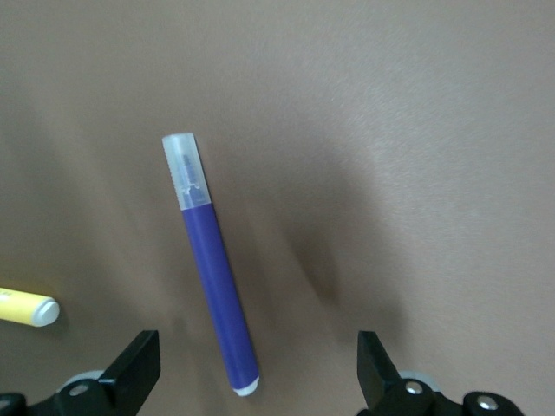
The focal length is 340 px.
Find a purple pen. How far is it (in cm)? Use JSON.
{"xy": [214, 277], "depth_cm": 16.5}
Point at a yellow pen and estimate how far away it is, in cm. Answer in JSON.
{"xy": [27, 308], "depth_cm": 17.9}
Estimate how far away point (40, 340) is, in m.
0.196
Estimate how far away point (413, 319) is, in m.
0.161
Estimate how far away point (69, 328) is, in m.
0.192
